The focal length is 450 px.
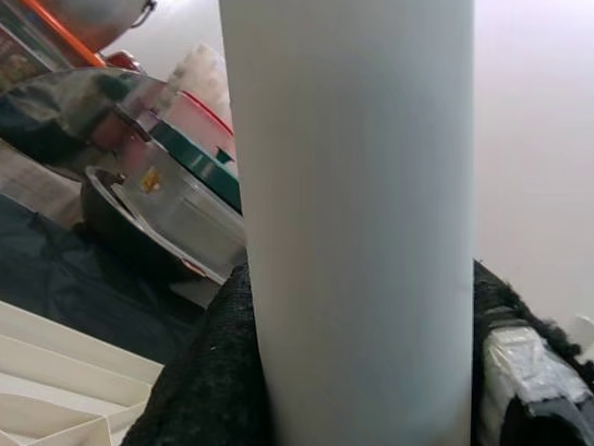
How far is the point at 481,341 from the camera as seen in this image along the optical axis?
0.205 feet

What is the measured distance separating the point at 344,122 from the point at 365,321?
24mm

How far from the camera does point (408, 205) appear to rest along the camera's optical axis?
2.15 inches

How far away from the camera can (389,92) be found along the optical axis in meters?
0.06

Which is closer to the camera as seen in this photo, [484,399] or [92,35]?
[484,399]

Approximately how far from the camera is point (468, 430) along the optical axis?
0.204 feet

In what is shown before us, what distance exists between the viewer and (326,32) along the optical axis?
0.06 metres

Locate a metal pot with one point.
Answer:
[129,213]

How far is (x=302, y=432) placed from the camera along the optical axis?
0.06 meters

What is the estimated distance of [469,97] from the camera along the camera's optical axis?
0.06 meters

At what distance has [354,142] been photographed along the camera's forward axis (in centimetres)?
5.5

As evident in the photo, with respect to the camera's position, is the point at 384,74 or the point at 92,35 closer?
the point at 384,74

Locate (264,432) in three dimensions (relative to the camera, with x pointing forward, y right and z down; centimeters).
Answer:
(6.2, -0.4, 2.9)

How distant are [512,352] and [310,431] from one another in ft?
0.10

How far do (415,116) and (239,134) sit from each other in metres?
0.02

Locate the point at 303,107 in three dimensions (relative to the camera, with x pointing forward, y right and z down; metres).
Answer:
(0.057, 0.001, -0.014)
